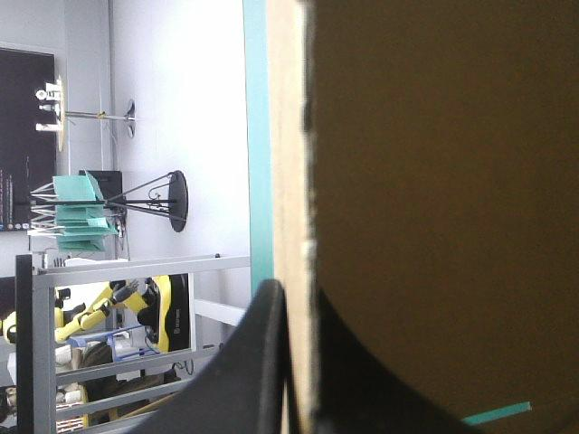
- From where the camera stands, is the point at x=270, y=353 or the point at x=212, y=202 closer?
- The point at x=270, y=353.
- How far off is the point at x=205, y=174 from the point at x=270, y=353 (cm)?
- 259 cm.
- How far off is the point at x=245, y=399 from whoever took this picture (cm)?
- 7 cm.
